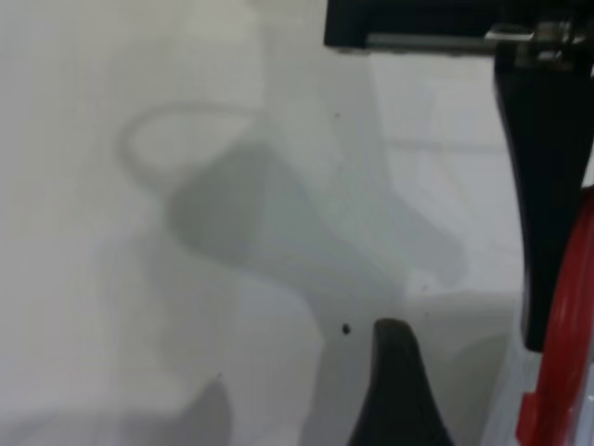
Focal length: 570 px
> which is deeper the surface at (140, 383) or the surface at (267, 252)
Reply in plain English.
I think the surface at (267, 252).
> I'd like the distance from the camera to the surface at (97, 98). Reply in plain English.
Roughly 26.8 cm.
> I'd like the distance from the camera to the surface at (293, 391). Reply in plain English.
I'd estimate 24.4 cm.
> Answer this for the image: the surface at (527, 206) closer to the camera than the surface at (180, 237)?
yes
